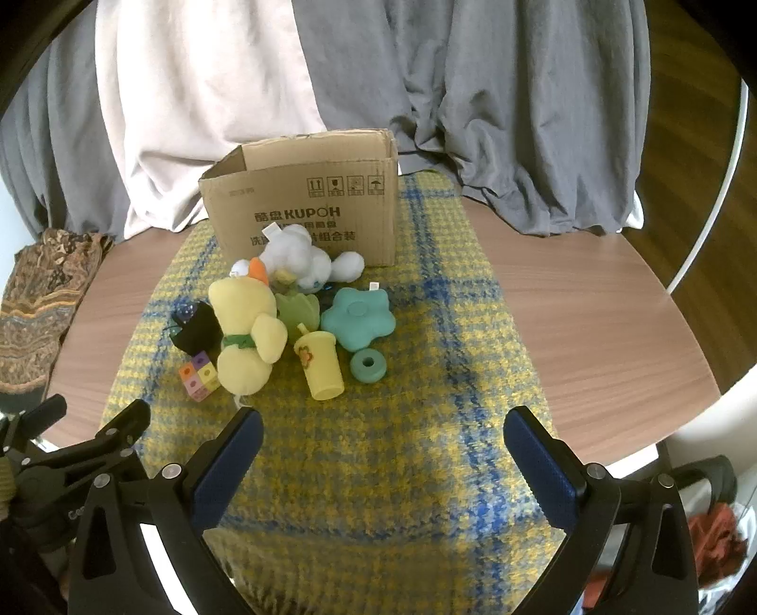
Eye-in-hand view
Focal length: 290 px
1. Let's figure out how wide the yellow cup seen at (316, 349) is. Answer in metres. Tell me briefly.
Best guess: 0.03 meters.
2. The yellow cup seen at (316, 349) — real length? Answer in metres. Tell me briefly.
Probably 0.06 meters.
